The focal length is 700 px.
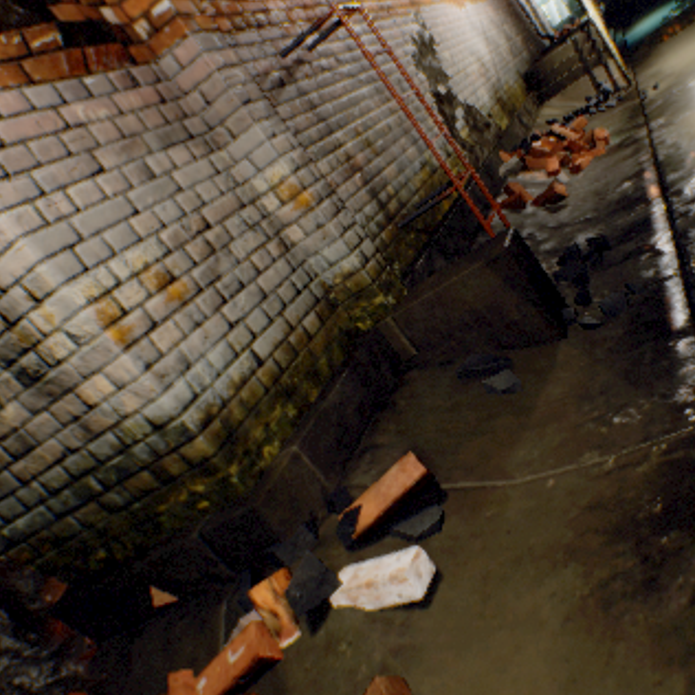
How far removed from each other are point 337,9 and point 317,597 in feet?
10.9

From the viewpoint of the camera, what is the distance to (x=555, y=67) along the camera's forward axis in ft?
33.7

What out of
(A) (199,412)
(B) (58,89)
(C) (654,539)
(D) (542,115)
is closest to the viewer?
(C) (654,539)

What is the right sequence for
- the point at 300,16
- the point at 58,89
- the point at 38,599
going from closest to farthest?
the point at 58,89
the point at 38,599
the point at 300,16

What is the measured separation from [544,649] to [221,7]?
3.69 metres

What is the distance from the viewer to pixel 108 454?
107 inches

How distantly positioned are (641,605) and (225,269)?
2.07 m

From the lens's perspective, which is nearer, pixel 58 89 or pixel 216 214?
pixel 58 89

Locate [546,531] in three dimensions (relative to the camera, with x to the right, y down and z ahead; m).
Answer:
(0.62, 0.57, 2.13)

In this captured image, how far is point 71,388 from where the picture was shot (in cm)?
260

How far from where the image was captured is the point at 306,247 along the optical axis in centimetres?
353

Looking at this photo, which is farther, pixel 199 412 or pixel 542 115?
pixel 542 115

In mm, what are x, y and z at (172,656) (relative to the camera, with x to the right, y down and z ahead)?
(-587, 1080, 2644)

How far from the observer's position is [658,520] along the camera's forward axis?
1.88m

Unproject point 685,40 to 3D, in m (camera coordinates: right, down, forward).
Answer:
(5.17, -4.70, 9.92)

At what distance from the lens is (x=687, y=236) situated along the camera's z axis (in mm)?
3738

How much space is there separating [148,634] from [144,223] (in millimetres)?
1540

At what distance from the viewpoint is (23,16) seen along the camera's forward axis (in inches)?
107

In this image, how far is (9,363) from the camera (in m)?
2.64

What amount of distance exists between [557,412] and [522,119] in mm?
7009

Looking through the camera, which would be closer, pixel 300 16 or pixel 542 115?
pixel 300 16

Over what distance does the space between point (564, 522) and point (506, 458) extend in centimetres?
49

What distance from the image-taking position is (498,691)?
67.8 inches
